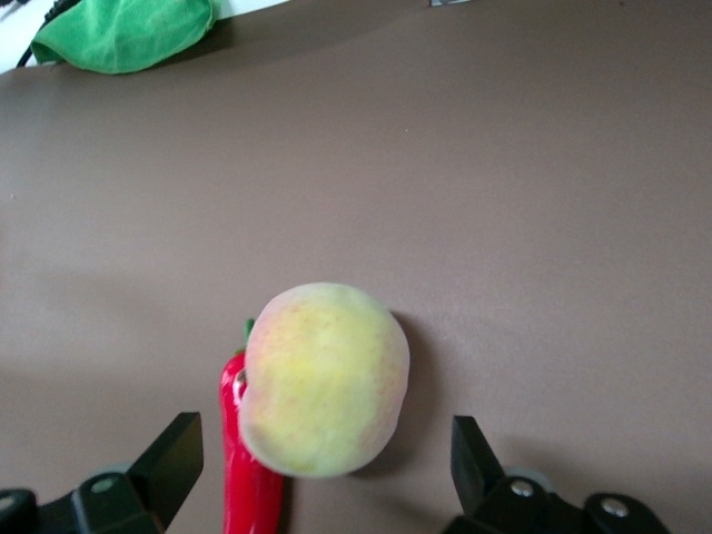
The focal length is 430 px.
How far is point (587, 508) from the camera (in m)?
0.096
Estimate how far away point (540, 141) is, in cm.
22.2
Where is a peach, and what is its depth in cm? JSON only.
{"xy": [327, 358], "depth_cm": 15.6}
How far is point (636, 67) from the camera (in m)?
0.213
